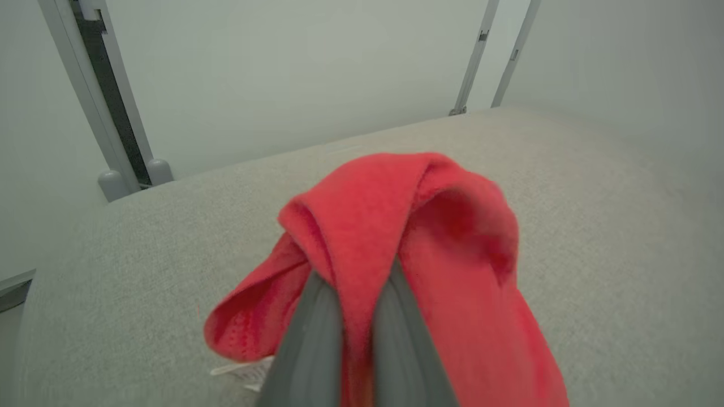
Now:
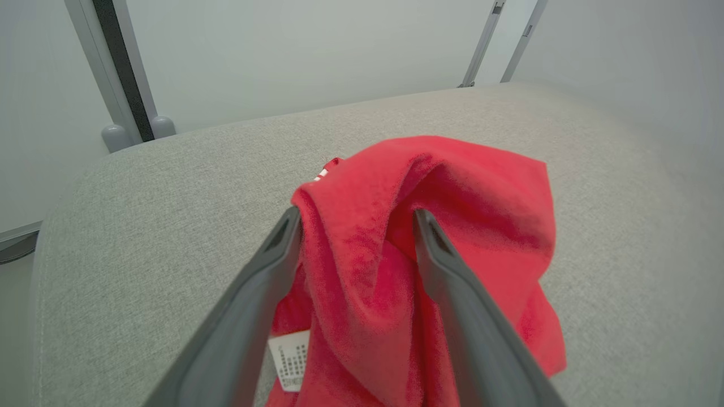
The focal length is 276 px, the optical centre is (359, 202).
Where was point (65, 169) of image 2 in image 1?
[61, 216]
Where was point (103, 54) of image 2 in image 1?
[98, 104]
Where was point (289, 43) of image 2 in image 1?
[281, 83]
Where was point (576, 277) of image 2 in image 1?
[578, 320]
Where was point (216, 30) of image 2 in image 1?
[209, 75]
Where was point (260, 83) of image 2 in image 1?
[254, 122]
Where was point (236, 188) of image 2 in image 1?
[224, 241]
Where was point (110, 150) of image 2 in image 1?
[105, 196]
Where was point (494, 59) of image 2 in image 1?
[483, 84]
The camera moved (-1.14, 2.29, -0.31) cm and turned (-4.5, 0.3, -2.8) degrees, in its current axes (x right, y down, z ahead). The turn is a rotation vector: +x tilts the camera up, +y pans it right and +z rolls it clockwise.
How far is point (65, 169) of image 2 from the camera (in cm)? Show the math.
In image 1: (61, 216)
Lens distortion: too large to triangulate
Estimated depth ≈ 46.9 cm
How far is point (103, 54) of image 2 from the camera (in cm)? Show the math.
In image 1: (98, 104)
Lens distortion: too large to triangulate
Estimated depth ≈ 41.3 cm
